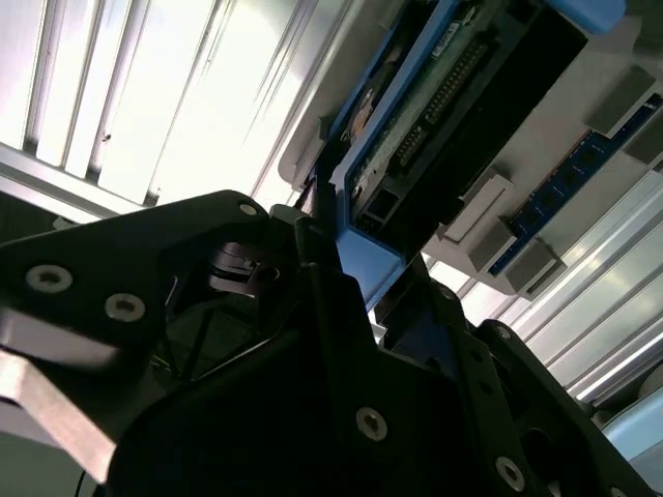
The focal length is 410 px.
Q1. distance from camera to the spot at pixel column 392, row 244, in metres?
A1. 0.121m, roughly.

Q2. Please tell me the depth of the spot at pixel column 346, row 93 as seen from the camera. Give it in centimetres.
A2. Close to 24.2cm.

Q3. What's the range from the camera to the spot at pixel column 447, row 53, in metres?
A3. Roughly 0.107m from the viewpoint.

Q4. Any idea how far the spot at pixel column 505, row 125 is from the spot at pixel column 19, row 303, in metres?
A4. About 0.107m.

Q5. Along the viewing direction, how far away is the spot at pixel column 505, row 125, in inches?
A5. 4.0in.

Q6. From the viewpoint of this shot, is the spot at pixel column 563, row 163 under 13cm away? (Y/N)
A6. N

